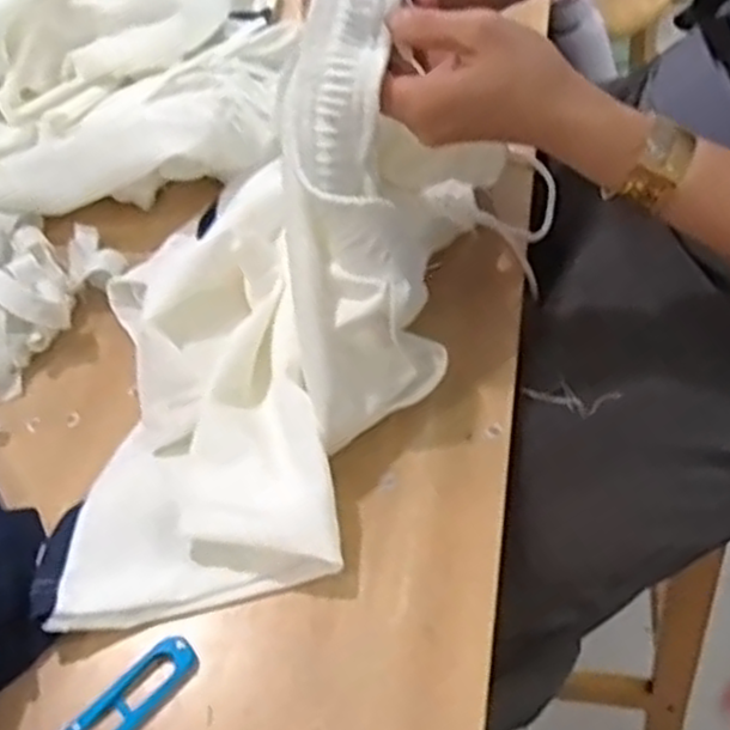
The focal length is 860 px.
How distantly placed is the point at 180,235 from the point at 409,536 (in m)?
0.292

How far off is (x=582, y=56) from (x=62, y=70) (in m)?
0.610

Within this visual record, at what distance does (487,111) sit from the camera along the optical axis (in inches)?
17.88

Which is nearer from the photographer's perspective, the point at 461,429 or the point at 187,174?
the point at 461,429

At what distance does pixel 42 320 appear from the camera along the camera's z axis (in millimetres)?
576

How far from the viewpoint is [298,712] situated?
0.441 metres

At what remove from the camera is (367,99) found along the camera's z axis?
458 millimetres

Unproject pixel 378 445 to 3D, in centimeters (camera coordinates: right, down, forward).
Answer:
(0.9, 5.1, 53.7)

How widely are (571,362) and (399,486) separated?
144 mm

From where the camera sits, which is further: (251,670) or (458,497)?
(458,497)

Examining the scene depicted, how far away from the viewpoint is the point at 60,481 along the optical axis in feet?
1.767

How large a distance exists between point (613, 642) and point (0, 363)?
0.763 m

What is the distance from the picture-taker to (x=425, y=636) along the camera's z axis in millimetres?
463

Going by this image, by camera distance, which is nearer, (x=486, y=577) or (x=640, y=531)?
(x=486, y=577)

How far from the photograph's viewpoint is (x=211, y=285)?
1.758ft

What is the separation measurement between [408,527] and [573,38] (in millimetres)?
733

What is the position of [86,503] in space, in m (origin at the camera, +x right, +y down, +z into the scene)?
(-0.166, 0.082, 0.507)

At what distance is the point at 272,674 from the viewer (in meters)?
0.453

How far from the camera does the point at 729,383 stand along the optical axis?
1.748 feet

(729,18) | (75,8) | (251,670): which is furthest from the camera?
(75,8)

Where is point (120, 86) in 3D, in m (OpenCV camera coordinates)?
(-0.202, -0.229, 0.721)

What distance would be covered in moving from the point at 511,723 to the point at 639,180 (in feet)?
1.323

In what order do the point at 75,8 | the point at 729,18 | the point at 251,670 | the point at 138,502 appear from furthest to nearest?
the point at 75,8
the point at 729,18
the point at 138,502
the point at 251,670
